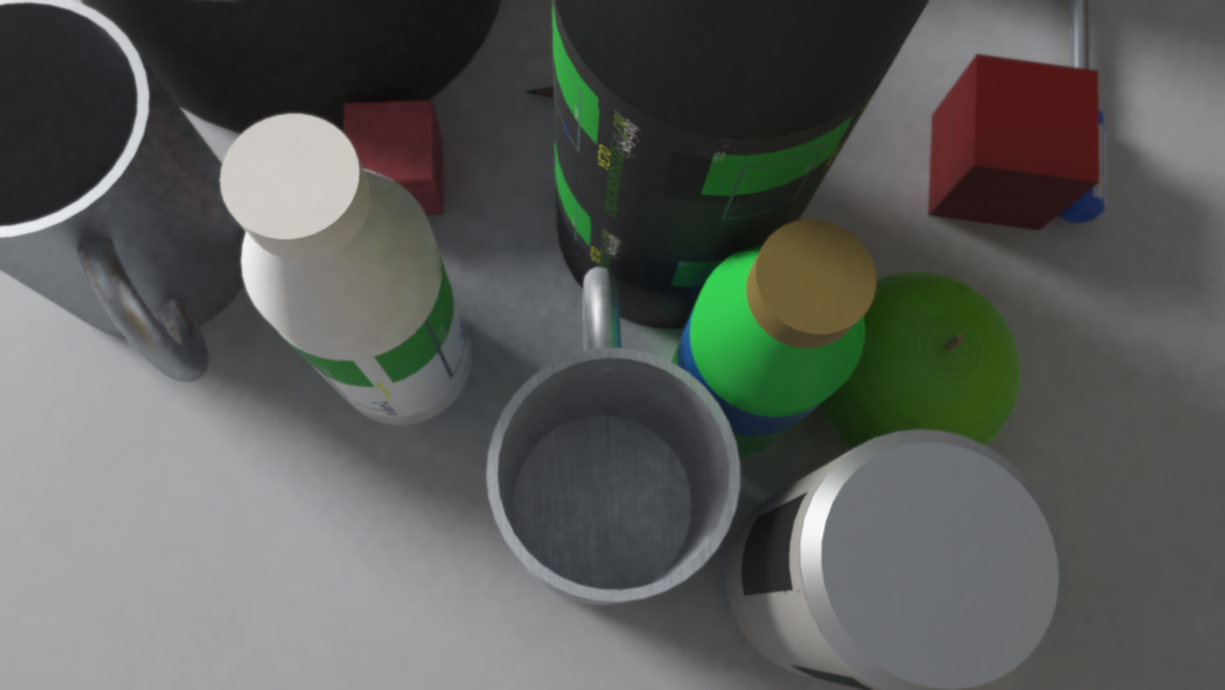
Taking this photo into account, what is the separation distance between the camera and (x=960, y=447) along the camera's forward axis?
0.242 m

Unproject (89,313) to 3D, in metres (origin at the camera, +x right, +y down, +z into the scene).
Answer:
(-0.178, -0.011, 0.332)

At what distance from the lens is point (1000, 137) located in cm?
35.2

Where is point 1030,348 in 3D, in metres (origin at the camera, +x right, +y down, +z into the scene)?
(0.162, 0.002, 0.380)

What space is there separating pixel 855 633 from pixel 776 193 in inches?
4.48

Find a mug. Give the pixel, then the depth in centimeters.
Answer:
(132,209), 28.5 centimeters

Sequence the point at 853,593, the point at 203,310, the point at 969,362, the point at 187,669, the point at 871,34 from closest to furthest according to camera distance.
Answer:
the point at 871,34 → the point at 853,593 → the point at 969,362 → the point at 187,669 → the point at 203,310

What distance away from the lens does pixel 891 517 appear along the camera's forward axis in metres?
0.237

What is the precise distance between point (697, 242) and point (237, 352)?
18.5 cm

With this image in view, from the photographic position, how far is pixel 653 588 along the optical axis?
26.3 centimetres

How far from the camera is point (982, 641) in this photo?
0.754ft

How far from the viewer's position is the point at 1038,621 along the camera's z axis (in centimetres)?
23.2

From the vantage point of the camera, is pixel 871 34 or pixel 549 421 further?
pixel 549 421

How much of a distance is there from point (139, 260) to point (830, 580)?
0.749 ft

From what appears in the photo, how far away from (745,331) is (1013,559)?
8.6 centimetres

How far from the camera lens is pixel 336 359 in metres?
0.268

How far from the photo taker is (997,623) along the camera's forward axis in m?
0.231

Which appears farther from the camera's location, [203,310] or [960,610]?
[203,310]
